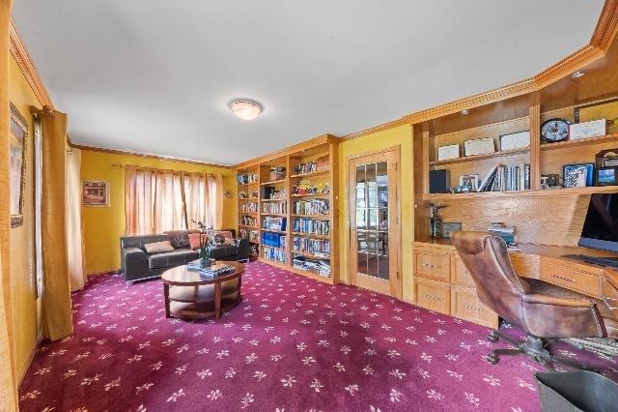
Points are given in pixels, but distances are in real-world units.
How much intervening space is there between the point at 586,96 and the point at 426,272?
214cm

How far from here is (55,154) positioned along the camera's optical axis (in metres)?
2.14

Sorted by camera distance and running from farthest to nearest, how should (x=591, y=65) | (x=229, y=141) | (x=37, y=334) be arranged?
1. (x=229, y=141)
2. (x=37, y=334)
3. (x=591, y=65)

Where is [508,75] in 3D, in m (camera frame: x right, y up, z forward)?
(1.63, 1.06, 1.98)

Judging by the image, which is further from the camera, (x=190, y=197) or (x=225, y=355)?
(x=190, y=197)

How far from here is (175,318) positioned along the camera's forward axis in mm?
2547

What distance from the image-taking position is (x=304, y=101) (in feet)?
7.95

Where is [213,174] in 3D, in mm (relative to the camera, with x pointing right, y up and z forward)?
(-2201, 726, 5586)

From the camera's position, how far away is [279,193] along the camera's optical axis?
16.3ft

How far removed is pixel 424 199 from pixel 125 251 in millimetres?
4428

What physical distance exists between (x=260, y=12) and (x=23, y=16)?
133 centimetres

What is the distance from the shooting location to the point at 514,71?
1.91 m

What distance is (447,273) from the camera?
259 centimetres

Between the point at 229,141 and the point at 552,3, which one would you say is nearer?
the point at 552,3

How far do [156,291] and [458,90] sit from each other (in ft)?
14.1

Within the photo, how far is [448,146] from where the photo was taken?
9.36 ft

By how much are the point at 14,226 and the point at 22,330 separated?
29.9 inches

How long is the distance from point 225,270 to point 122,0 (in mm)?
2373

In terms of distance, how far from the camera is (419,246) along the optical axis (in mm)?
2801

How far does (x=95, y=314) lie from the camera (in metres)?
2.64

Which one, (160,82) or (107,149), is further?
(107,149)

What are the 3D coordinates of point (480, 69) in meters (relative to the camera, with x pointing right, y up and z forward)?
(1.33, 1.06, 1.87)

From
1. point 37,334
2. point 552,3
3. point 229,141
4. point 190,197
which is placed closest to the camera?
point 552,3
